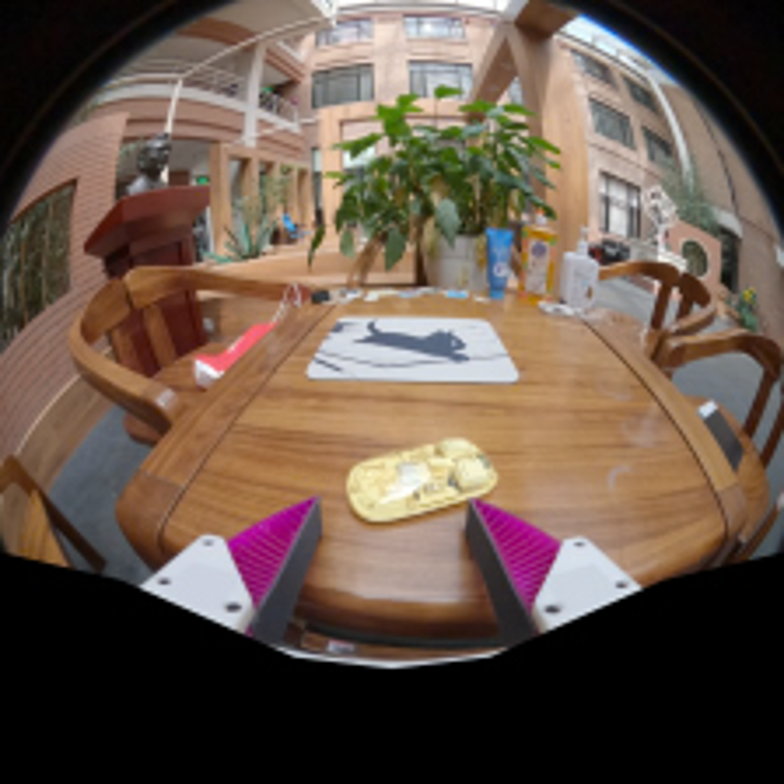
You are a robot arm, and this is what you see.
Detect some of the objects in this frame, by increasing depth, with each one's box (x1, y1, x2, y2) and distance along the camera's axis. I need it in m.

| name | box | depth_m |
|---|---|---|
| white mouse pad | [308, 318, 518, 385] | 0.422 |
| white pump bottle | [560, 228, 598, 312] | 0.559 |
| blue tube | [486, 228, 514, 301] | 0.569 |
| orange bottle | [518, 214, 556, 304] | 0.576 |
| potted green plant | [326, 94, 560, 284] | 0.860 |

